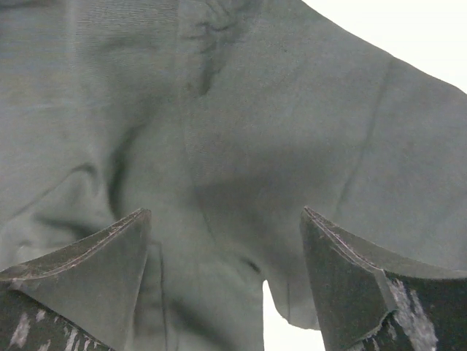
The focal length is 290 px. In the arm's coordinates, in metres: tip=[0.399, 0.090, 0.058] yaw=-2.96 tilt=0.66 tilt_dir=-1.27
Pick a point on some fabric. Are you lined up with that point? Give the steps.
Fabric: at (221, 116)
Where the gripper would land if it went straight down: (231, 195)
Gap right in the image ≈ -0.006 m
Gap up in the image ≈ 0.050 m
Image right, in the arm's axes = (cos(yaw), sin(yaw)) = (cos(-2.96), sin(-2.96)) = (-0.984, -0.181)
Image up, in the arm's axes = (-sin(yaw), cos(yaw)) = (0.181, -0.984)
Move = gap right × image right + gap up × image up = -0.006 × (-0.984, -0.181) + 0.050 × (0.181, -0.984) = (0.015, -0.048) m
Goal = tip + move = (0.399, 0.090) + (0.015, -0.048) = (0.414, 0.042) m
Distance to move = √(0.015² + (-0.048)²) = 0.050 m
Lined up (within 0.02 m)? 0.050 ≥ 0.02, so no
